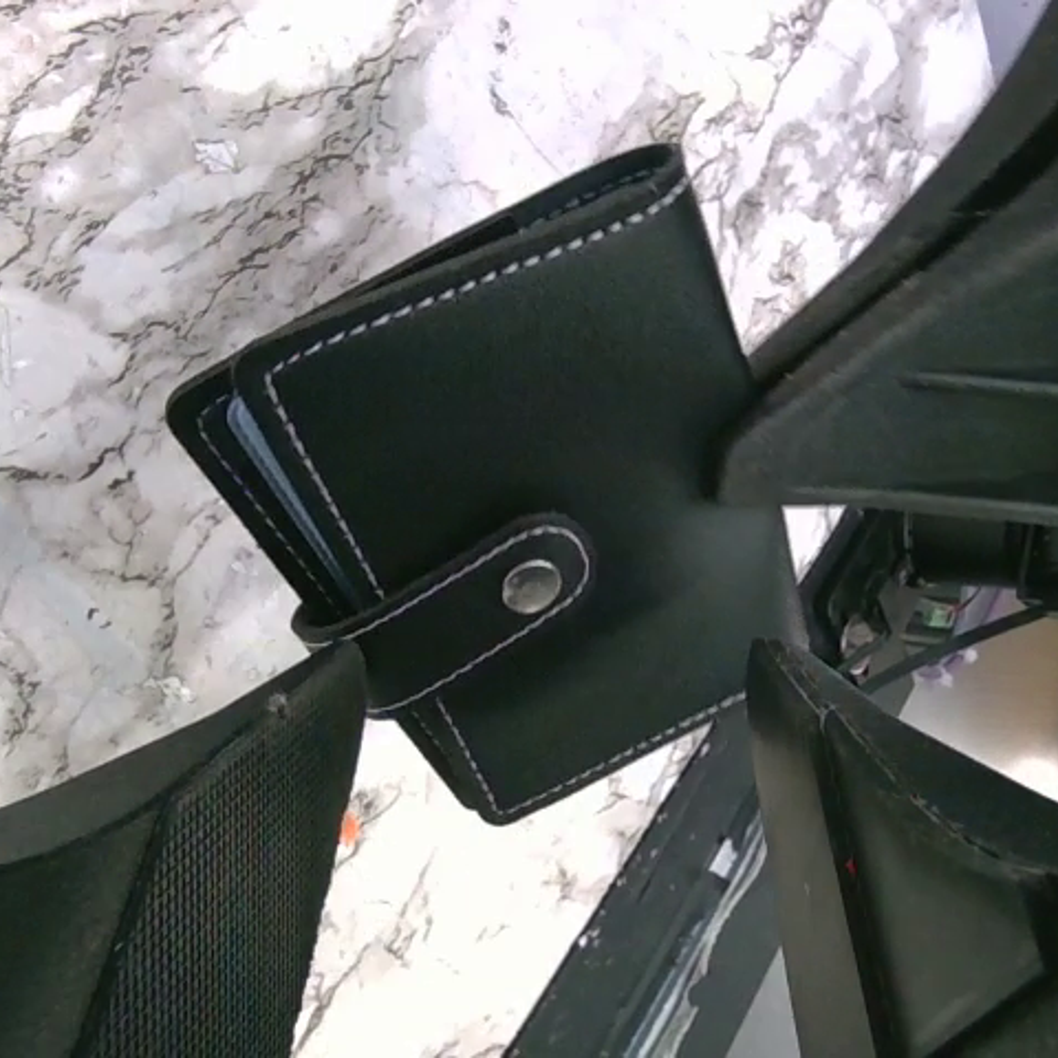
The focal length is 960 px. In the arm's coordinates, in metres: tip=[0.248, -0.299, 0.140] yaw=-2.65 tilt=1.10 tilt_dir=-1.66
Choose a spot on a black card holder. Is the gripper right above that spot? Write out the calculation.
Black card holder: at (492, 408)
Going straight down, the gripper lands at: (497, 650)
Gap right in the picture ≈ -0.009 m
Gap up in the picture ≈ 0.039 m
Picture right, in the arm's axes = (cos(yaw), sin(yaw)) = (cos(-2.65), sin(-2.65)) = (-0.882, -0.472)
Picture up, in the arm's axes = (-sin(yaw), cos(yaw)) = (0.472, -0.882)
Move = gap right × picture right + gap up × picture up = -0.009 × (-0.882, -0.472) + 0.039 × (0.472, -0.882) = (0.026, -0.030) m
New position = tip + move = (0.248, -0.299) + (0.026, -0.030) = (0.274, -0.329) m
Length of the move = √(0.026² + (-0.030)²) = 0.040 m
Lined up (within 0.02 m)? 0.040 ≥ 0.02, so no
